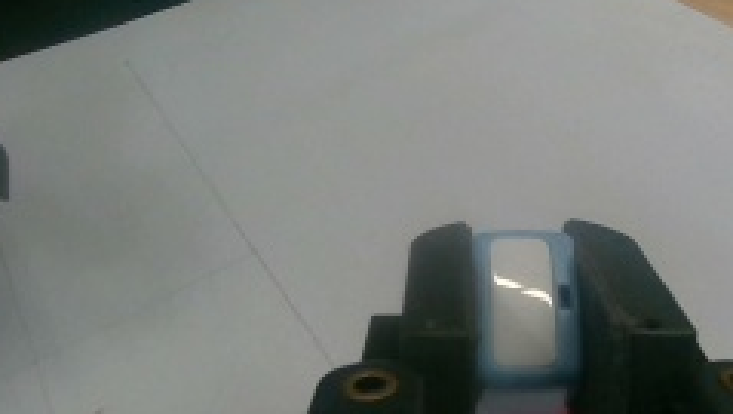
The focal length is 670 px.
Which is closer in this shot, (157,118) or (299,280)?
(299,280)

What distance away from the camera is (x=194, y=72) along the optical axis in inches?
16.10

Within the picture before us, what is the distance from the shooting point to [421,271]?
8.9 cm

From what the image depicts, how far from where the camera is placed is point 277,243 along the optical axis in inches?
11.71

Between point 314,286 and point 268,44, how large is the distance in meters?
0.20

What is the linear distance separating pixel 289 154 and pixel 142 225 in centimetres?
7.5

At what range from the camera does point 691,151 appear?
29.8cm

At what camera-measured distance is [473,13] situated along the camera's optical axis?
0.41 metres

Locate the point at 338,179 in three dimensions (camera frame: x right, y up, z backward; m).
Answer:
(-0.012, 0.013, -0.322)

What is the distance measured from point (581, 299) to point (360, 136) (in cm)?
26.5

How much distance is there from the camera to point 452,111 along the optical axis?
347 mm

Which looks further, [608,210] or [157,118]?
[157,118]

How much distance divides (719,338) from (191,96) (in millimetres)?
299

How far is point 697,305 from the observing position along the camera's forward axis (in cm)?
23.7

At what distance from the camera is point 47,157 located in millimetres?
368

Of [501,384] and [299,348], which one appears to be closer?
[501,384]

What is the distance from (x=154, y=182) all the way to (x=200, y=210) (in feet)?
0.12

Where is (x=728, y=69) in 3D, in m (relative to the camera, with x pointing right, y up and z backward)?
(0.195, 0.075, -0.340)

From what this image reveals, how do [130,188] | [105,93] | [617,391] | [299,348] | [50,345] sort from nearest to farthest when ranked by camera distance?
[617,391] → [299,348] → [50,345] → [130,188] → [105,93]

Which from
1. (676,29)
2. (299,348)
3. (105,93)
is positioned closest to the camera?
(299,348)

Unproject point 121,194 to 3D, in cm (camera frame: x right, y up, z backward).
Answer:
(-11.5, 0.5, -33.8)

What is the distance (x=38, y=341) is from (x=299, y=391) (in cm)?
11.2

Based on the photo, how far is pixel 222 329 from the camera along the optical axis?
26.8 cm
